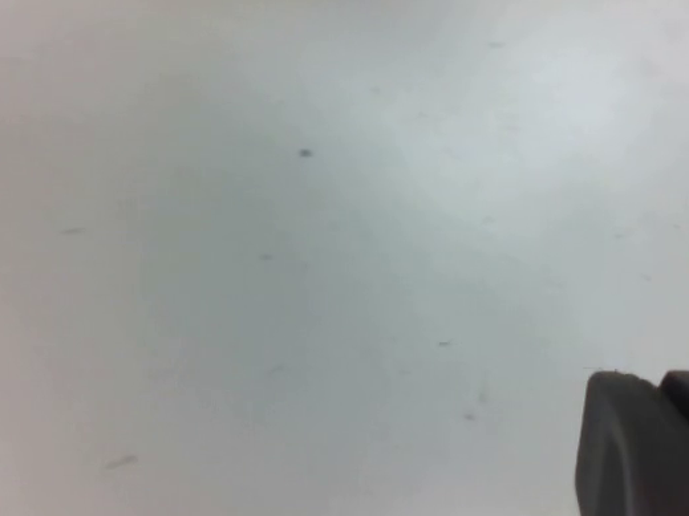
farthest of point 311,145 and point 675,326:
Point 675,326.
farthest of point 470,413 and point 114,312:
Point 470,413.
farthest of point 485,410 and point 207,334:
Point 485,410.
point 246,162 z distance from camera:
297 mm.
point 311,145 to point 207,334 dist:
86 mm.
